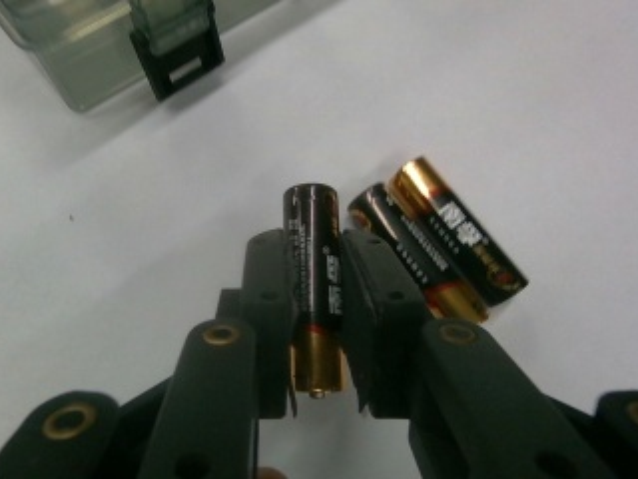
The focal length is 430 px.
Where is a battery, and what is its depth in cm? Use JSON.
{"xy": [310, 200], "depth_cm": 10.8}
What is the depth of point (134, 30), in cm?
12.4
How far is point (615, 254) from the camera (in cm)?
14.7
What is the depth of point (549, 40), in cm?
17.4
